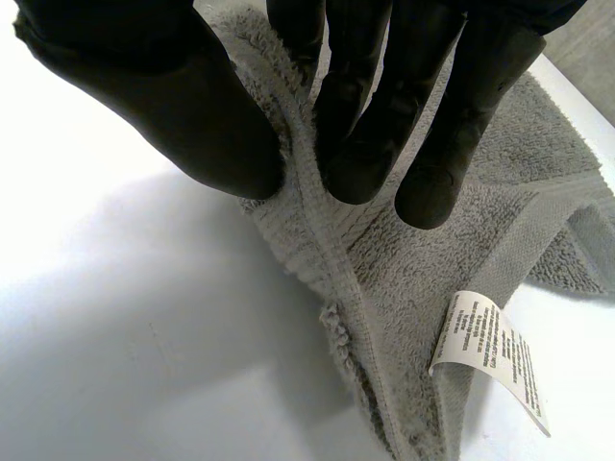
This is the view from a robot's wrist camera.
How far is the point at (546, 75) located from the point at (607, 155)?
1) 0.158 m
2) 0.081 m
1
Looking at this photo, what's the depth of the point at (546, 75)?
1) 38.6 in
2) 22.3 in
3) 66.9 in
2
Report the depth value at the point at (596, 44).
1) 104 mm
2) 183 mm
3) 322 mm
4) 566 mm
4
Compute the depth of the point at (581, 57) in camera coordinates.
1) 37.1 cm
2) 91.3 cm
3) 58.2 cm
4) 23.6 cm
3
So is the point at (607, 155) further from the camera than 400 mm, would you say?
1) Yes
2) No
1
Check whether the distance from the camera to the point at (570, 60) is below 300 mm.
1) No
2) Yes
1
